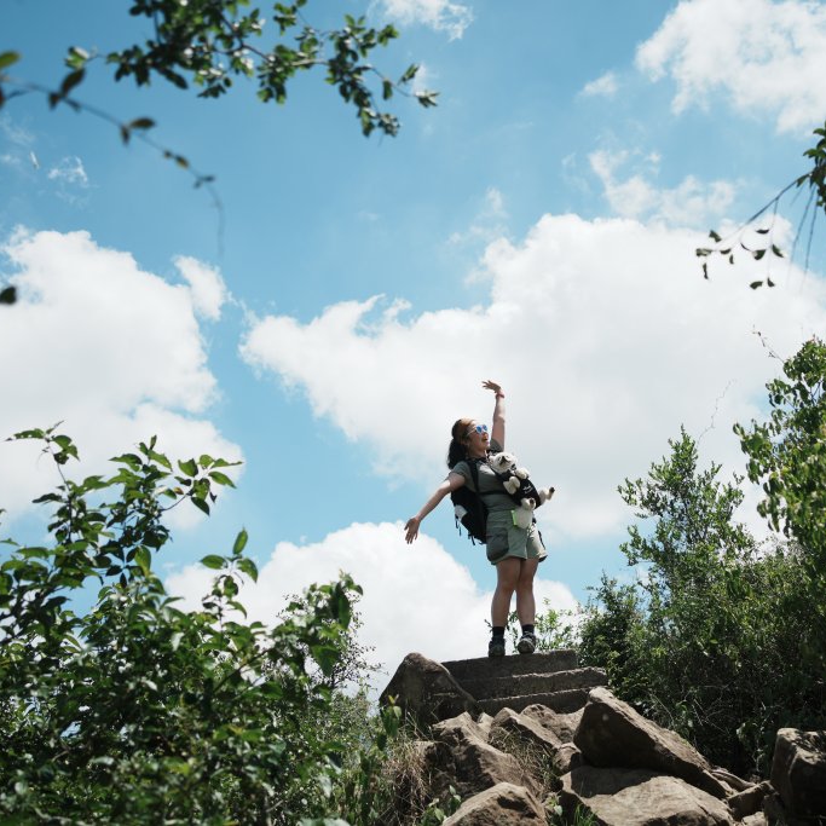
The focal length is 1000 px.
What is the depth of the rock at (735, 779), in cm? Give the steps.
Edge pixels: (711, 769), (752, 787)
Physical span ≈ 36.5 cm
Apparent span = √((752 − 711)² + (787 − 769)²) = 45 px
Depth = focal length × physical span ÷ apparent span = 1000 × 36.5 ÷ 45 = 811.1 cm
